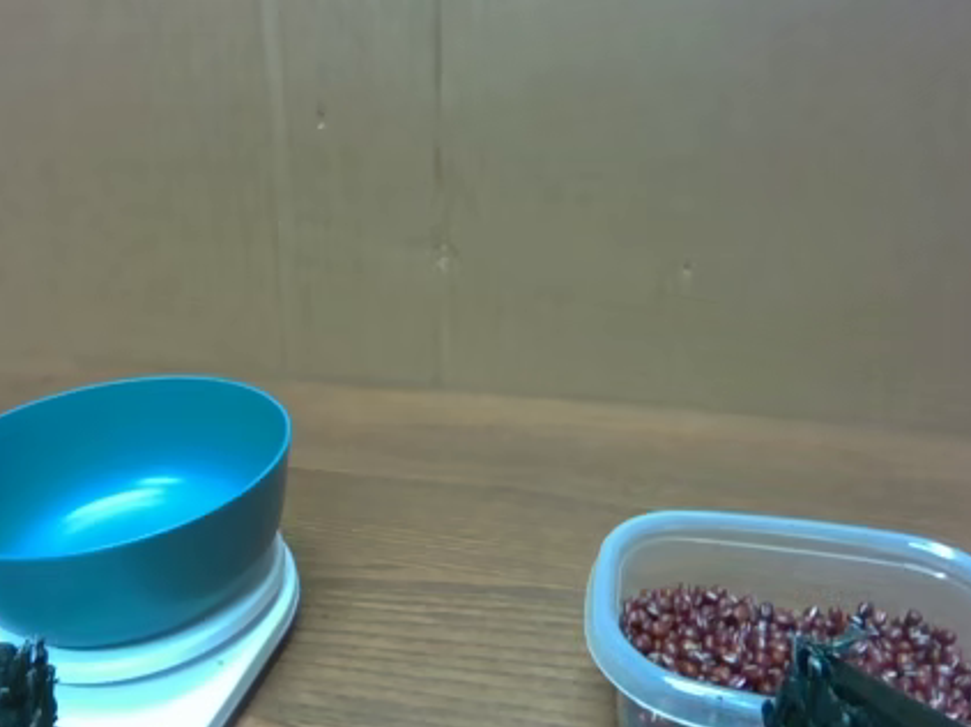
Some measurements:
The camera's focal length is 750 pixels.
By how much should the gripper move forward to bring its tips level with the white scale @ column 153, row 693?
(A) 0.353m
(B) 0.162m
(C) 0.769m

B

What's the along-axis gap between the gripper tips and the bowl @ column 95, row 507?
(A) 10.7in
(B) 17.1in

A

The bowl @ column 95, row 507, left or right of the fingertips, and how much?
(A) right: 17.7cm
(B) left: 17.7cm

B

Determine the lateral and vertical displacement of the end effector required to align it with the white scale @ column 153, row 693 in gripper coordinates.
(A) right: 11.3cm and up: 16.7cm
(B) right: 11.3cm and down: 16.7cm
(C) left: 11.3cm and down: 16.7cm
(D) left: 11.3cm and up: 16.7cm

C

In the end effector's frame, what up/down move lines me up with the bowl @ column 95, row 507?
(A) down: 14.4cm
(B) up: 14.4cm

A

